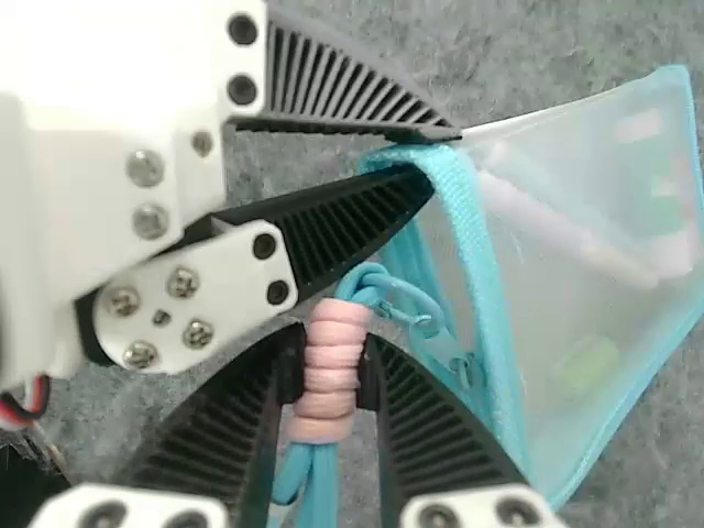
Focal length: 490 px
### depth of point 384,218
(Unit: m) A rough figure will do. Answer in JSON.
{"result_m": 0.15}

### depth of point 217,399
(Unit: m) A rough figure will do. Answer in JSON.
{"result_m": 0.10}

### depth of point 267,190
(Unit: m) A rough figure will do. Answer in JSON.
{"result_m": 0.25}

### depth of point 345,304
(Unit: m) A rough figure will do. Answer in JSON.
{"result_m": 0.13}

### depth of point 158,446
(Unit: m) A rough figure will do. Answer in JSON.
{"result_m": 0.09}

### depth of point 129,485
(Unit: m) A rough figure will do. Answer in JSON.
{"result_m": 0.08}

